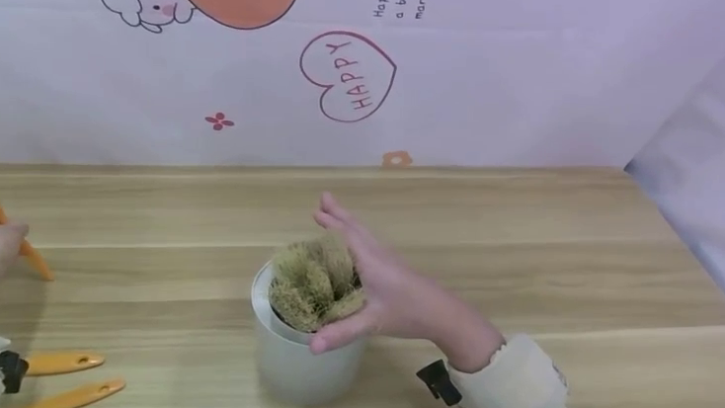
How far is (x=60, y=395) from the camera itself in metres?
0.40

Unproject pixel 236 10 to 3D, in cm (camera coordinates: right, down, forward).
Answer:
(-12.5, -21.3, 46.8)

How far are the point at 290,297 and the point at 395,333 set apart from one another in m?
0.08

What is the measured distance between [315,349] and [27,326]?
335 millimetres

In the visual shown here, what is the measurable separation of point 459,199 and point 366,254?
1.094 ft

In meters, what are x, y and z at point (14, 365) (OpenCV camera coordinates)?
(-0.272, 0.140, 0.344)

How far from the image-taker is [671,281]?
1.910 ft

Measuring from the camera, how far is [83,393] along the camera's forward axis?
40.0cm

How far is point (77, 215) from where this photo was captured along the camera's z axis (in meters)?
0.55

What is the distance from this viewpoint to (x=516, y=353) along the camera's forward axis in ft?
1.06

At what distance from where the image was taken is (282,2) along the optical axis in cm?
46.7

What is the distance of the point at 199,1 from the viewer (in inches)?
17.97

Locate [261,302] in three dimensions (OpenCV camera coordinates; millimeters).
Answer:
(-76, 83, 345)

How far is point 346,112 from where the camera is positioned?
1.959 ft

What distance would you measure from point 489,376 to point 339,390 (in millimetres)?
172

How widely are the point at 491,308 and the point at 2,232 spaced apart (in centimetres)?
49.5

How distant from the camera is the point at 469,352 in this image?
1.038ft
